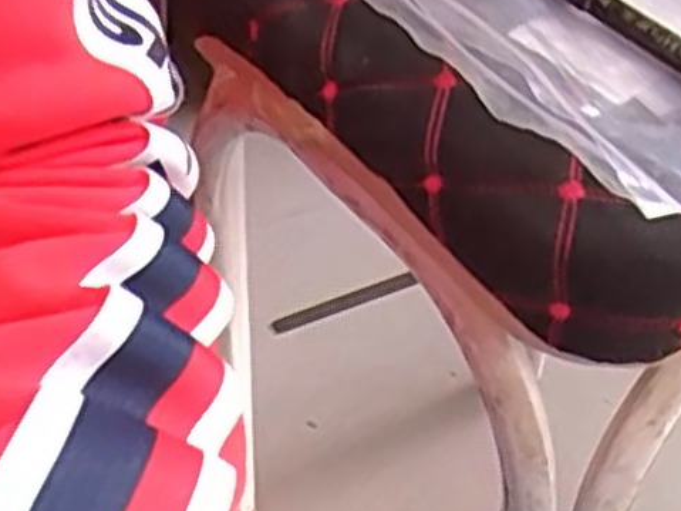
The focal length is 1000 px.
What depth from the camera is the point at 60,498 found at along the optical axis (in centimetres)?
16.8

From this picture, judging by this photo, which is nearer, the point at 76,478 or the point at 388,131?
the point at 76,478

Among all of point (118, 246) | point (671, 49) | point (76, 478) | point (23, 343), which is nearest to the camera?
point (76, 478)

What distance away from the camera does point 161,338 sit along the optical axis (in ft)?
0.72

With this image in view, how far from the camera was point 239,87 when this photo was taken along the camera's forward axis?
399 millimetres

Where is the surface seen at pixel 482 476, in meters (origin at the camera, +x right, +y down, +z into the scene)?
(0.119, 0.185, 0.821)

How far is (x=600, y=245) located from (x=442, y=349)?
1.897 ft

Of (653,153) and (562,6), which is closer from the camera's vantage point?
(653,153)

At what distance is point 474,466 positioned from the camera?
2.709 feet

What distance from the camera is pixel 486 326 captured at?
31.4 centimetres

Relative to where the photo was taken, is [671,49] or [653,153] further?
[671,49]

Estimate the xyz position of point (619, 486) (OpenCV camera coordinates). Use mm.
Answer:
(92, 77, 320)

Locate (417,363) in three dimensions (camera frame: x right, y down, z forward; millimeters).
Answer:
(67, 94, 863)

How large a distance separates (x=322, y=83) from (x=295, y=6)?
0.03 metres

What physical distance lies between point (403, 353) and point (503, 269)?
59.6cm

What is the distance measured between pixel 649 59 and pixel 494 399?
118 mm

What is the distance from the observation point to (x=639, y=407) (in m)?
0.32

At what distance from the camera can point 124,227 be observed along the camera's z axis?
242mm

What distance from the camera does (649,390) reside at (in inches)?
12.29

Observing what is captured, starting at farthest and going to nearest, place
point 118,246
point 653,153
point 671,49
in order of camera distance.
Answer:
point 671,49 → point 653,153 → point 118,246

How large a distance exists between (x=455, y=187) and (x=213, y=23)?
0.13 meters

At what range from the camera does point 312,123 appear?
0.34 metres

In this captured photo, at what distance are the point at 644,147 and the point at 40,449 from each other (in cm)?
17.5
